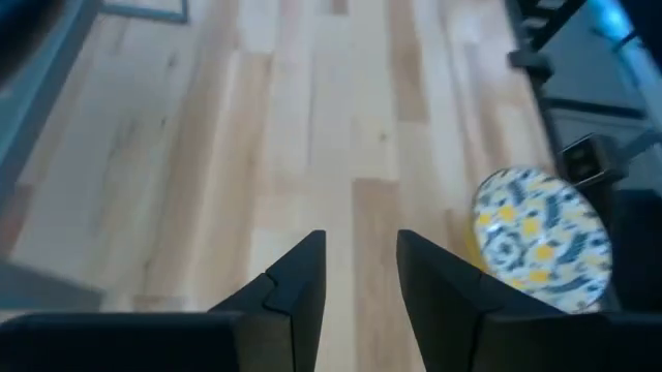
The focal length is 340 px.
Input: How far ahead of the fingertips, in the direction they point, is the patterned bowl at (543, 242)? Answer in metres. A rough figure will do.
Output: 0.18 metres from the fingertips.
Input: does the tool need to go right to center on the perforated grey metal stand at (171, 17)
(yes/no)
Output: No.
Input: Estimate the left/right move needed to align the gripper with the patterned bowl at (543, 242). Answer in metres. A rough figure will do.
Output: 0.18 metres right.
Input: How far in the gripper's pointing direction does the perforated grey metal stand at (171, 17) lie beyond the fingertips? Answer in metres. A rough figure will do.
Output: Looks like 0.32 metres.
